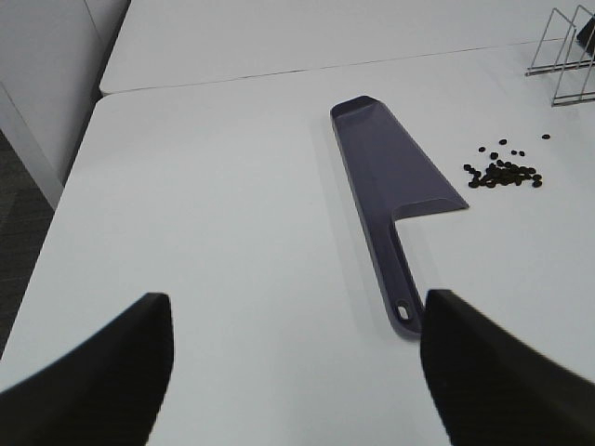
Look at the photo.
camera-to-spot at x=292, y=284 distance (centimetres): 42.7
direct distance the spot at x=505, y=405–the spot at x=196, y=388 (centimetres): 32.9
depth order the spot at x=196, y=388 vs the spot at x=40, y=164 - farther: spot at x=40, y=164
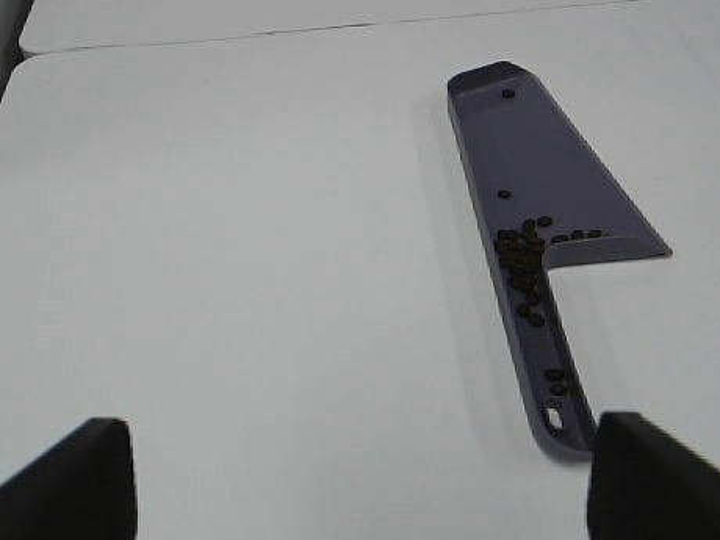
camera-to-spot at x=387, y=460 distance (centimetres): 39.5
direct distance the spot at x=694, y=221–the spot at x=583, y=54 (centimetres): 19.0
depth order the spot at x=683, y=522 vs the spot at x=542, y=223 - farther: spot at x=542, y=223
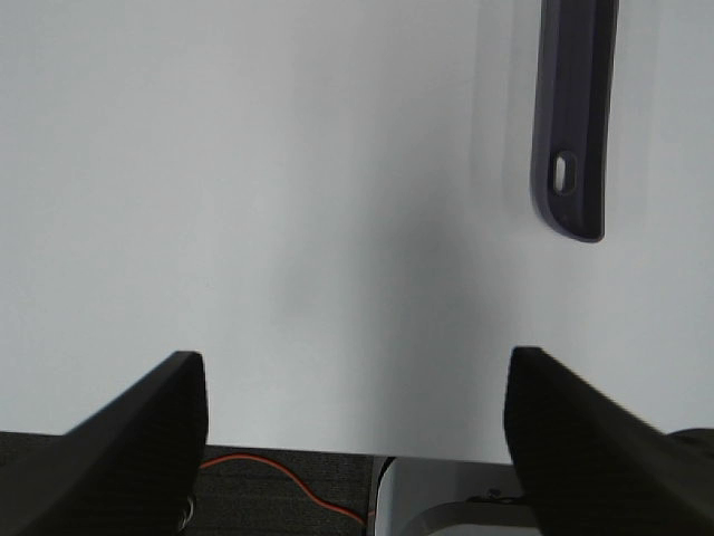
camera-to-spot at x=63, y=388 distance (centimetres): 26.9
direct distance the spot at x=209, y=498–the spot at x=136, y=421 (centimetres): 108.5
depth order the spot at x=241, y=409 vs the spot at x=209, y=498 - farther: spot at x=209, y=498
